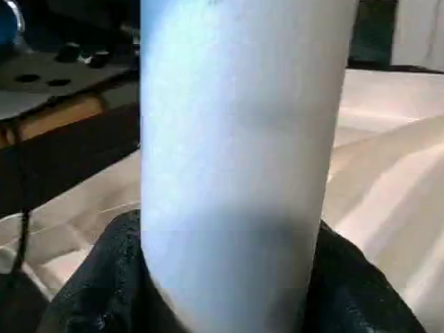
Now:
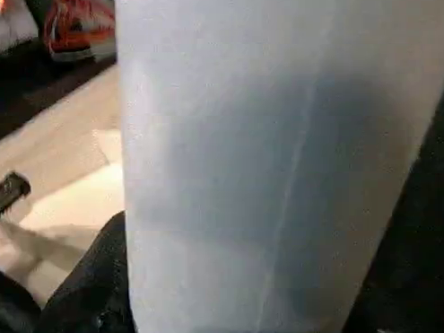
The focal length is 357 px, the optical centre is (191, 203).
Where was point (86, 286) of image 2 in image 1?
on the gripper
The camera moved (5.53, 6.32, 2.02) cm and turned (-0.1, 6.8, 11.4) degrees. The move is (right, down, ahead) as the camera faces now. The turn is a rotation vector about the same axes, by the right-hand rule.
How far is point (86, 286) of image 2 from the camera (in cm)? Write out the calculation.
Same point in image 1: it moves with the camera, so can't triangulate
Estimated depth ≈ 6.7 cm
